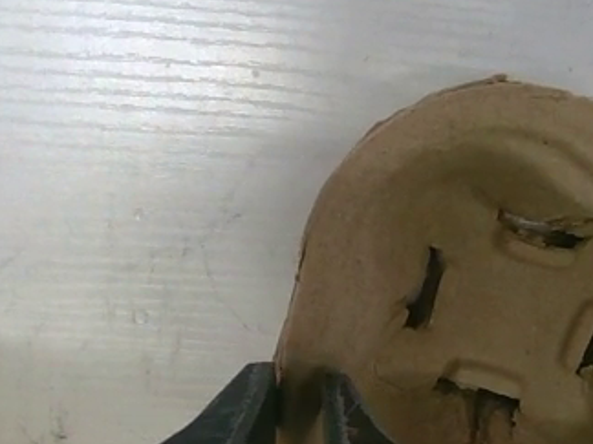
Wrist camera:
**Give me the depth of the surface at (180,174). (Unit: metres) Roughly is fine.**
~0.20 metres.

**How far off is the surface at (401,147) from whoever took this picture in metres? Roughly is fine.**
~0.14 metres.

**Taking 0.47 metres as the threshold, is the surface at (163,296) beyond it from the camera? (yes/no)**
No.

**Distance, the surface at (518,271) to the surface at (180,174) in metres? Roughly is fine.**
~0.09 metres.

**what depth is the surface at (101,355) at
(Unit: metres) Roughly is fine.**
~0.21 metres.

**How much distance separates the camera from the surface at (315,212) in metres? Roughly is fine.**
~0.14 metres.

